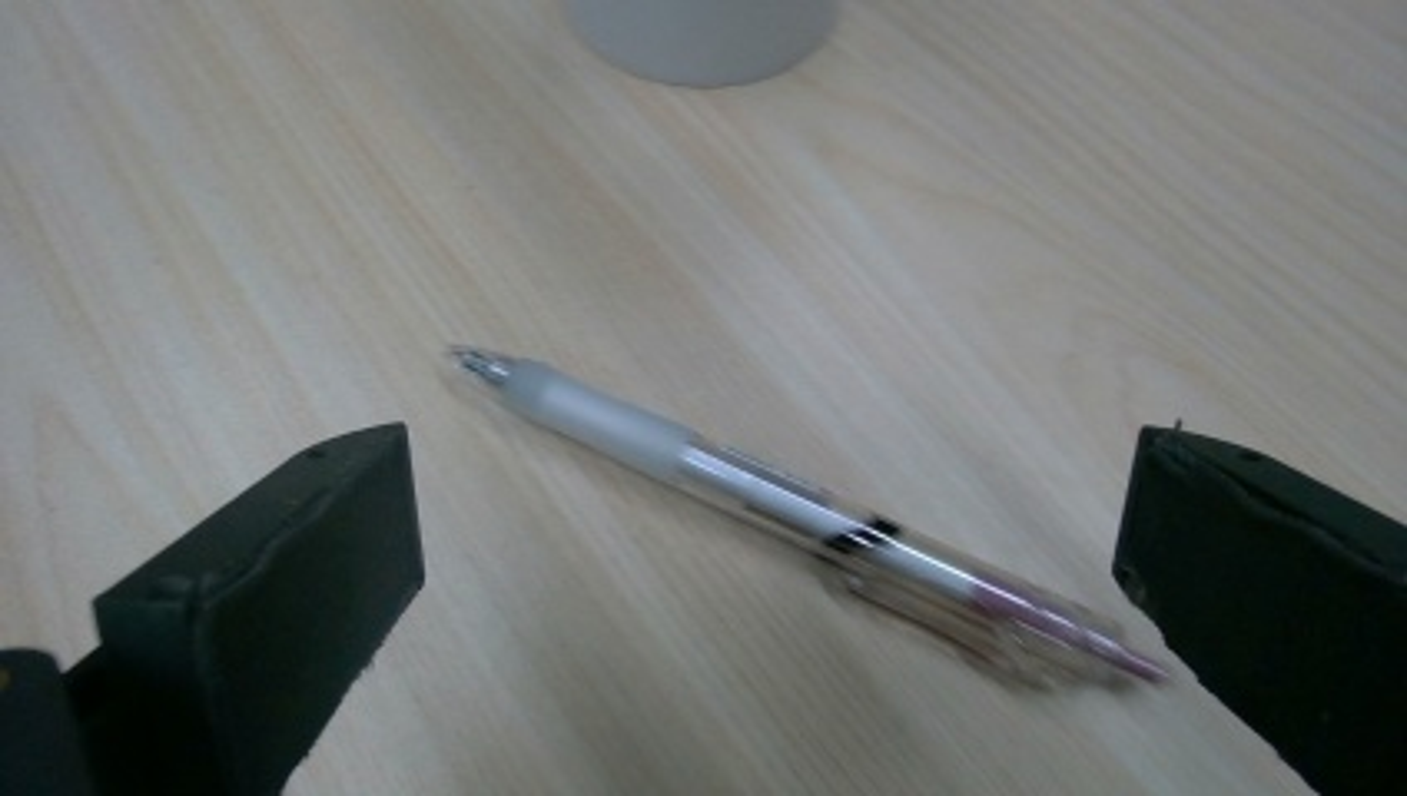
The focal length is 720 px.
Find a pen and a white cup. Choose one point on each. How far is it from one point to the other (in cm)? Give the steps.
Pen: pixel (1017, 628), depth ≈ 13.0 cm
White cup: pixel (685, 41), depth ≈ 19.4 cm
Gap in the image plane ≈ 15.1 cm
Depth gap = 19.4 − 13.0 = 6.4 cm
Total distance = √(gap in the image plane² + depth gap²) = √(15.1² + 6.4²) = 16.4 cm
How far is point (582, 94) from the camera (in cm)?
18.8
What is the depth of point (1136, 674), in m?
0.131
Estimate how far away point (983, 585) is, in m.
0.132
